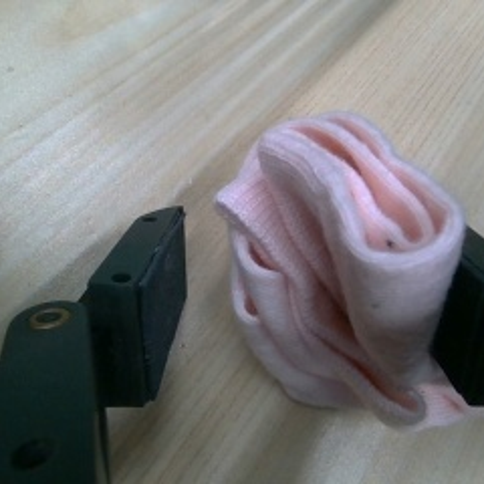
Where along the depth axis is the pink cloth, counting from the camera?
0.073 metres
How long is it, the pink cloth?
0.069 metres
